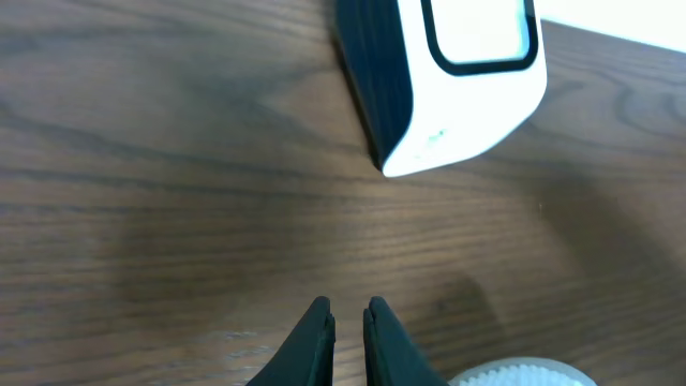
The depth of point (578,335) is 21.9 centimeters.
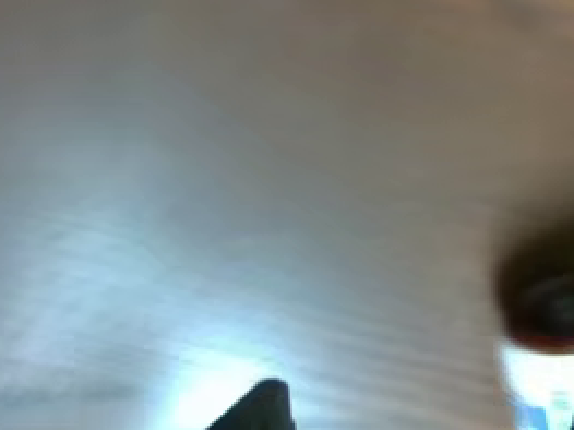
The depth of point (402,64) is 27.3 centimeters.
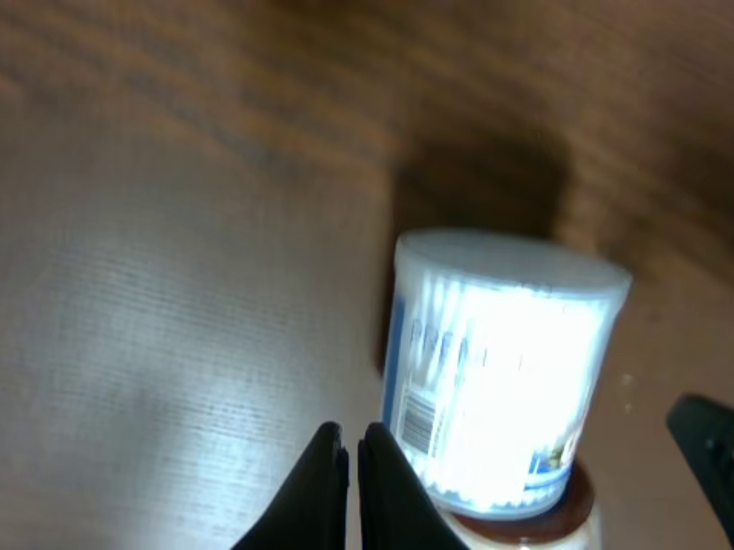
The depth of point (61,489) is 20.9 centimeters.
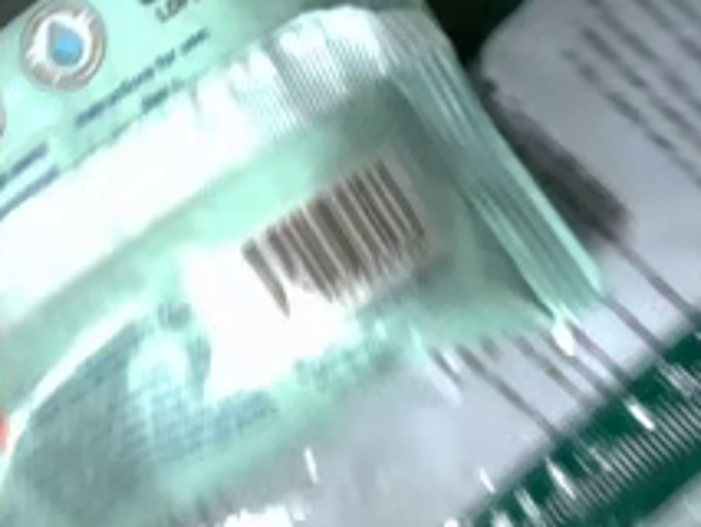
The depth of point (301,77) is 15.3 centimeters.
